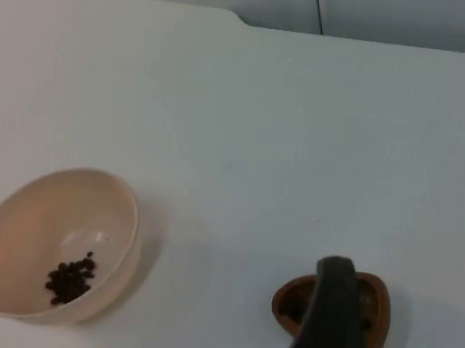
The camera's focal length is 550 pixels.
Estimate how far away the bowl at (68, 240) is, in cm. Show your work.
Actual size ≈ 14.2 cm
Edges: (70, 169), (70, 324)
Size in the image = 324 - 169 = 155 px
Depth = focal length * actual size / size in the image = 550 * 14.2 / 155 = 50.4 cm
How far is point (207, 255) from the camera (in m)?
0.512
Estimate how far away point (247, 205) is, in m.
0.543
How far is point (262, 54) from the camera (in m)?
0.696
